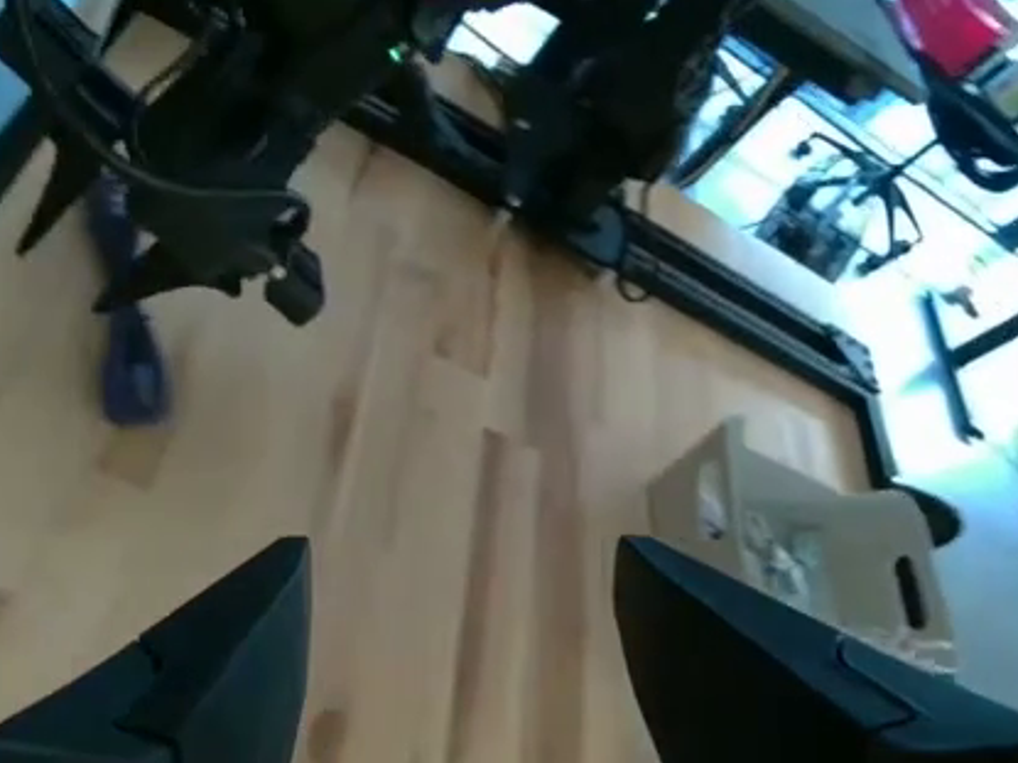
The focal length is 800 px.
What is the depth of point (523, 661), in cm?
45.7
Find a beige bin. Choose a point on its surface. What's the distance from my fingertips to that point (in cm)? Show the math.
Where the fingertips would meet: pixel (476, 568), depth ≈ 10.9 cm
Beige bin: pixel (830, 548), depth ≈ 62.5 cm
Forward = object depth - fingertip depth = 62.5 - 10.9 = 51.6 cm
Right of the fingertips ≈ 32.9 cm
Down from the fingertips ≈ 7.2 cm
Distance = sqrt(forward^2 + right^2 + down^2) = sqrt(51.6^2 + 32.9^2 + 7.2^2) = 61.6 cm
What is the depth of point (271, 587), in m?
0.09
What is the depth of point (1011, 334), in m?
2.94
